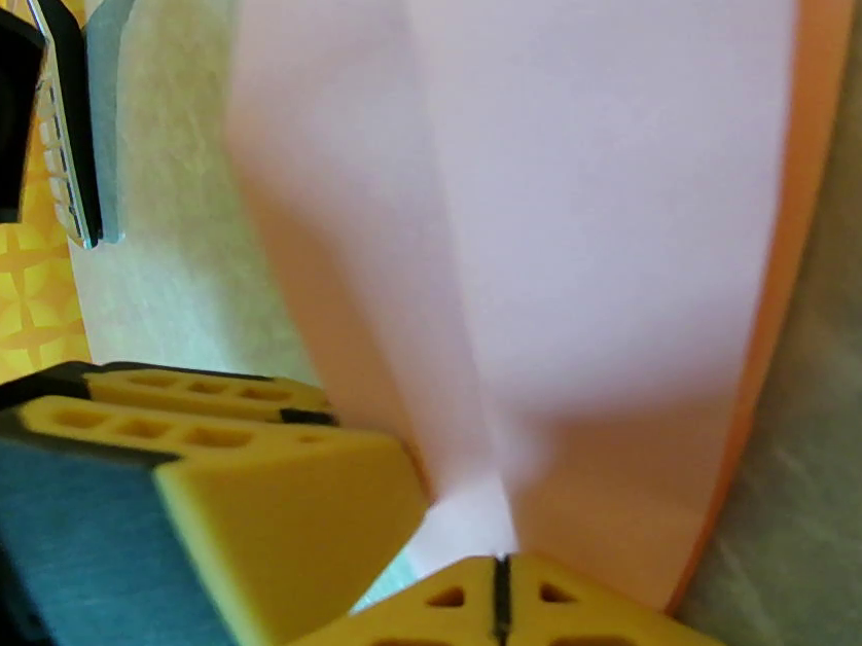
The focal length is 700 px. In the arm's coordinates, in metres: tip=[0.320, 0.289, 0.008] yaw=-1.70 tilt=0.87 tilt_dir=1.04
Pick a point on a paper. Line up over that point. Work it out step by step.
Paper: pixel (508, 109)
Spot straight below the gripper: (529, 552)
Offset right in the picture ≈ 0.000 m
Offset up in the picture ≈ 0.063 m
Picture right, in the arm's axes = (cos(yaw), sin(yaw)) = (cos(-1.70), sin(-1.70)) = (-0.129, -0.992)
Picture up, in the arm's axes = (-sin(yaw), cos(yaw)) = (0.992, -0.129)
Move = offset right × picture right + offset up × picture up = 0.000 × (-0.129, -0.992) + 0.063 × (0.992, -0.129) = (0.062, -0.008) m
New position = tip + move = (0.320, 0.289) + (0.062, -0.008) = (0.382, 0.281) m
Distance to move = √(0.062² + (-0.008)²) = 0.063 m
Already lined up (within 0.02 m)? 0.063 ≥ 0.02, so no
